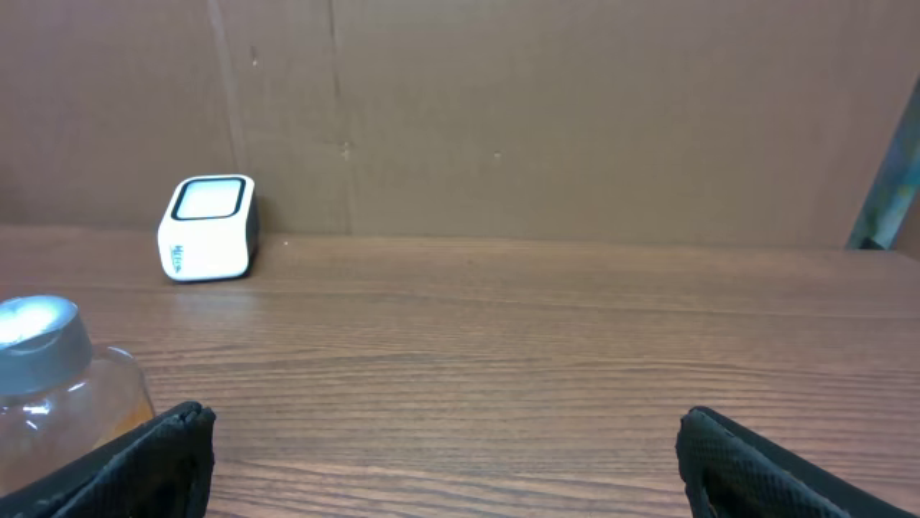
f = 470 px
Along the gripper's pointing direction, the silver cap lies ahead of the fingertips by 6.4 cm.
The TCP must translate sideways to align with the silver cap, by 14.7 cm left.
